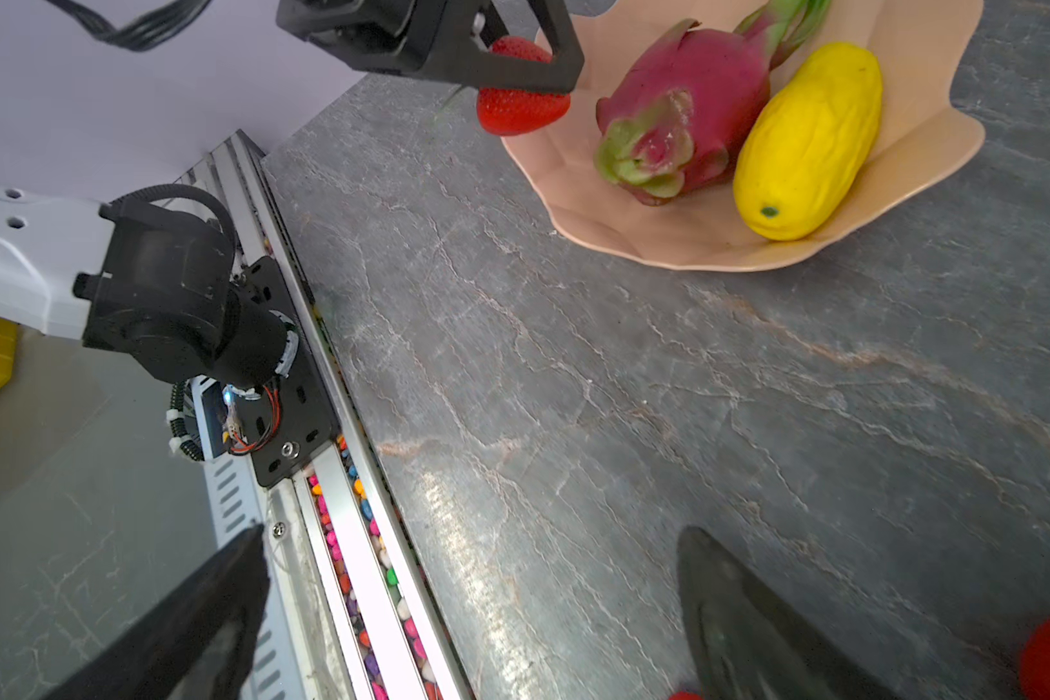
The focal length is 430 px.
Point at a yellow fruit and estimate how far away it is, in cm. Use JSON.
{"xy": [814, 132], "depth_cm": 20.9}
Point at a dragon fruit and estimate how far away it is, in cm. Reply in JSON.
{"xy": [676, 119], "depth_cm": 23.7}
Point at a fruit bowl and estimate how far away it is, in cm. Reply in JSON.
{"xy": [912, 24], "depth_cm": 24.3}
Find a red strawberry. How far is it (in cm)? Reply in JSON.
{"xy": [513, 113], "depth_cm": 18.4}
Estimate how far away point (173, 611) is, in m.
0.071
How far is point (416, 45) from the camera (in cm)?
12.9
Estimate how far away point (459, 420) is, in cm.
29.9
